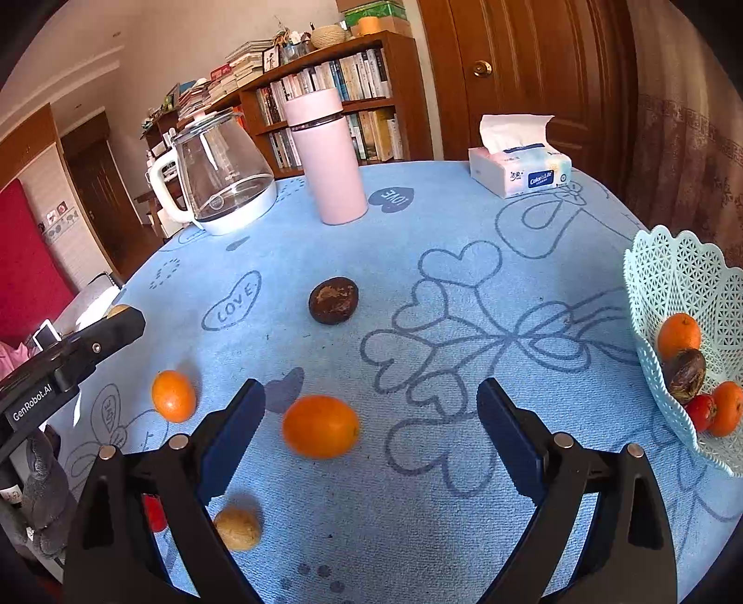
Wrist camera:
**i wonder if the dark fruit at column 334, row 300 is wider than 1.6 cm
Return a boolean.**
True

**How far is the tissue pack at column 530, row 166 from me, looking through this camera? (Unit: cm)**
28 cm

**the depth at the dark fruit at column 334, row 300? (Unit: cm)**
21 cm

